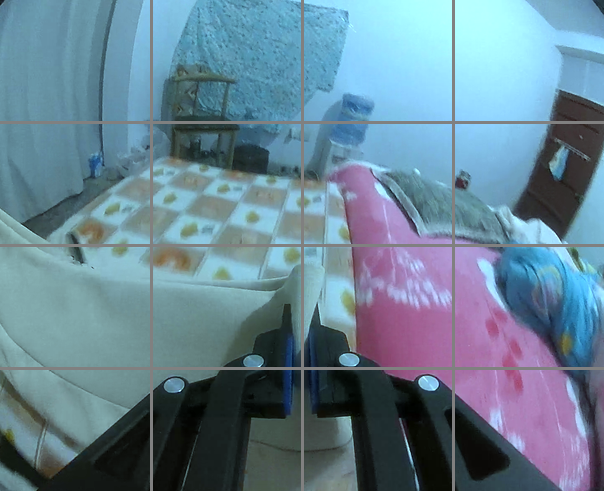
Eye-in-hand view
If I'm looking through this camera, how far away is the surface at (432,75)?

Approx. 153cm.

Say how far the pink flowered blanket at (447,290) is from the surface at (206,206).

Approx. 52cm.

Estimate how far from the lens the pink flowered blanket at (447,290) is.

Approx. 42cm.

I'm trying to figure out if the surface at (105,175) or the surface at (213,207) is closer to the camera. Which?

The surface at (213,207).

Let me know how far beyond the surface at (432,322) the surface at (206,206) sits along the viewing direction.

Approx. 18cm.

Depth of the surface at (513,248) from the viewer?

Approx. 53cm.

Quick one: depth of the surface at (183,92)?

Approx. 148cm.

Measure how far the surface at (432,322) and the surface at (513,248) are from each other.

Approx. 44cm.

